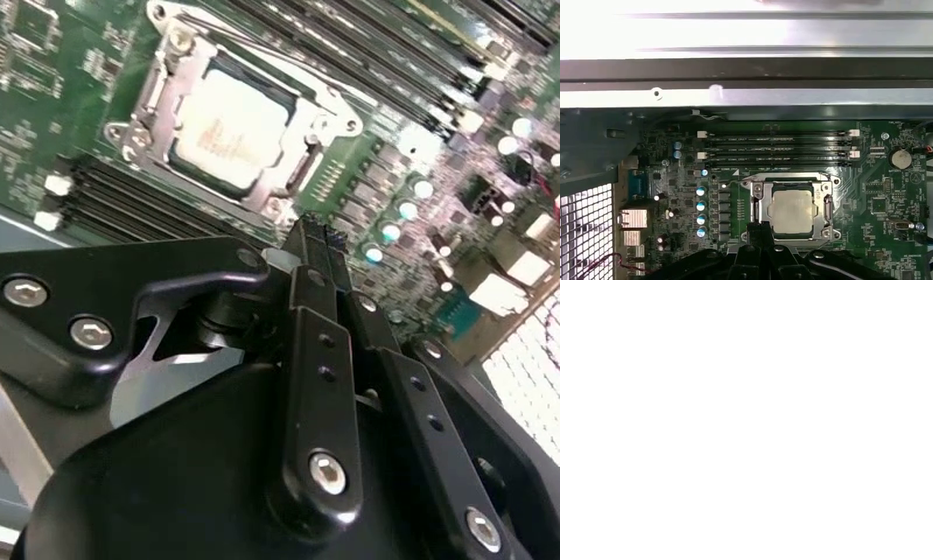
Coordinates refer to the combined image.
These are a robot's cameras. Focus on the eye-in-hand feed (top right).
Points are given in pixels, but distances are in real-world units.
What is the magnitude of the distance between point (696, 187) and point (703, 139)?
0.052 meters

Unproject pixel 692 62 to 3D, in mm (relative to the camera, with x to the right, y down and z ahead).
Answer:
(-20, -30, 88)

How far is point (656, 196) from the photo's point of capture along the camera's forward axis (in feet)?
0.738

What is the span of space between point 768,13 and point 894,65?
0.697 ft

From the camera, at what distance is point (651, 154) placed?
0.238 meters

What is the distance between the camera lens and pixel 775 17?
0.861 feet

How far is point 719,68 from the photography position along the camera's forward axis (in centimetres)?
8.8

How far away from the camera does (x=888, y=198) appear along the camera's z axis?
23.9 centimetres

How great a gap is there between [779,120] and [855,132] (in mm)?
73

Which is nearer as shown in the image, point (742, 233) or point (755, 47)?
point (742, 233)

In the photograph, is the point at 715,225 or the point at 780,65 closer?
the point at 780,65

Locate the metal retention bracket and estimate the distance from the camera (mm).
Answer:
(755, 203), 233 mm

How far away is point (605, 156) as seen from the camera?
155 mm

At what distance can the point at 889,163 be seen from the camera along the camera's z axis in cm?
23.8

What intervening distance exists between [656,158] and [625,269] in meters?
0.108

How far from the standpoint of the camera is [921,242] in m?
0.235

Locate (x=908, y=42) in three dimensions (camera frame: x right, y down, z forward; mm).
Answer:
(189, -116, 265)
